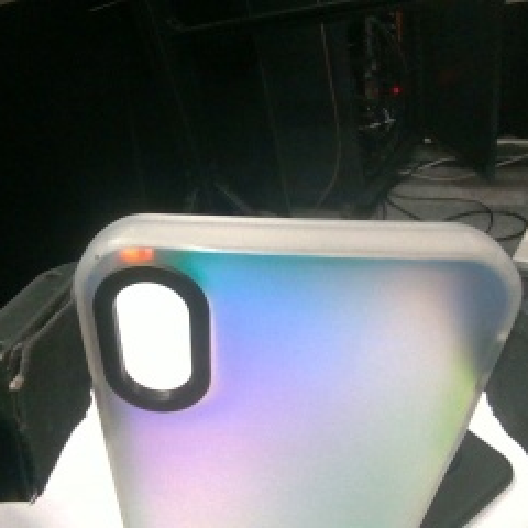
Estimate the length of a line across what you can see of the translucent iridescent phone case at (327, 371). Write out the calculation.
Real size: about 6.4 cm
Edges: (91, 371), (489, 371)
Size in pixels = 489 - 91 = 398 px
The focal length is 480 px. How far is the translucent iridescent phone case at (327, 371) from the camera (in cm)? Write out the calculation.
Distance from the camera = focal length * real size / size in pixels = 480 * 6.4 / 398 = 7.7 cm
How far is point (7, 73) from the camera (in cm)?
112.3
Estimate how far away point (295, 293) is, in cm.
6.9
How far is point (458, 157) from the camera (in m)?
1.794
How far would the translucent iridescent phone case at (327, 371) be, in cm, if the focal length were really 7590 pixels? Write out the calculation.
Distance from the camera = focal length * real size / size in pixels = 7590 * 6.4 / 398 = 122.1 cm
